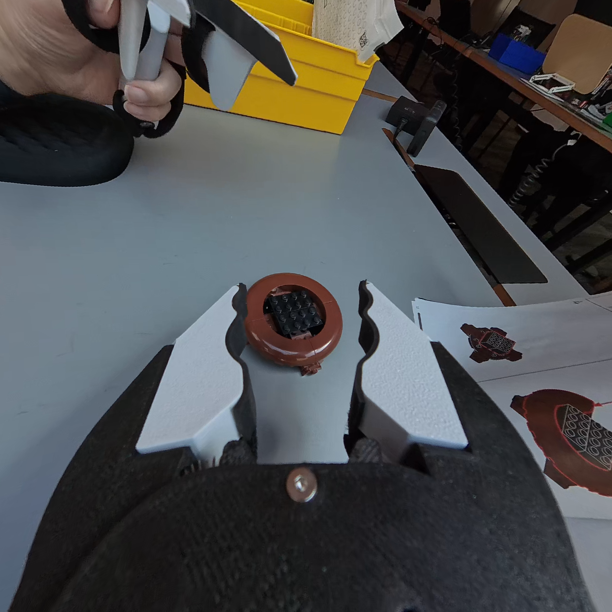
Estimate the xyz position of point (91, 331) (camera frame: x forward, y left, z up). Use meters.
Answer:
(0.164, 0.137, -0.016)

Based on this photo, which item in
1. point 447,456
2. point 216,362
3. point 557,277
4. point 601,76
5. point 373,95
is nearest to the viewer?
point 447,456

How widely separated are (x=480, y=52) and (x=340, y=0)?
2108 mm

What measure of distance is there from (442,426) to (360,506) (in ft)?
0.10

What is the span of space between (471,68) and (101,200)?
2428 millimetres

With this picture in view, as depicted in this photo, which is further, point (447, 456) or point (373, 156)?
point (373, 156)

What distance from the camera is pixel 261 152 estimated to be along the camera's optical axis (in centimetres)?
33.3

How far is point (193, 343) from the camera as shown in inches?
3.58

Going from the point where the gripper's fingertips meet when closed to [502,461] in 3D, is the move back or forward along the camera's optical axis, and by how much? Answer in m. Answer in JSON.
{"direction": "back", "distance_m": 0.096}

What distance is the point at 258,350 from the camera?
0.17m

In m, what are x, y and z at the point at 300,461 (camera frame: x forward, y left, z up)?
(0.156, 0.003, -0.094)

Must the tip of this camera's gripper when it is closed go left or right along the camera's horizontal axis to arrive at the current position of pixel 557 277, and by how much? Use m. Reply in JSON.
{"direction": "right", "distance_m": 0.352}

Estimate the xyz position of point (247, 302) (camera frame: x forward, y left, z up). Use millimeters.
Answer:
(185, 42, 3)

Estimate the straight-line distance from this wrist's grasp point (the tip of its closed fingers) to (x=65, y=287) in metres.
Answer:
0.16

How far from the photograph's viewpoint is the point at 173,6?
4.35 inches

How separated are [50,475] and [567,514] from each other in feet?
0.89

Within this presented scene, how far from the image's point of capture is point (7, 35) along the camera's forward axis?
17.1 centimetres

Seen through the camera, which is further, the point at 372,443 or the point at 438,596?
the point at 372,443

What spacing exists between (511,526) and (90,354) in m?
0.20

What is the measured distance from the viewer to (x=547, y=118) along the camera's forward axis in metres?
1.47

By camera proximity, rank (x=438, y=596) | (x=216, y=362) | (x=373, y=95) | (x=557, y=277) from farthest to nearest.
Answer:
(x=373, y=95)
(x=557, y=277)
(x=216, y=362)
(x=438, y=596)

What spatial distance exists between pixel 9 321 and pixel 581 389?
1.119 ft

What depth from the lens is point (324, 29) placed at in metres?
0.37

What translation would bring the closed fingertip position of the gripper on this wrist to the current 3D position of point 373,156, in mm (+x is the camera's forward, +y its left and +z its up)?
(260, -110, 228)

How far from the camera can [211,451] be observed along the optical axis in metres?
0.07

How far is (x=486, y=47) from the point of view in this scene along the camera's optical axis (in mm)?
1820

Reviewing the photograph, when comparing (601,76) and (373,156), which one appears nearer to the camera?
(373,156)
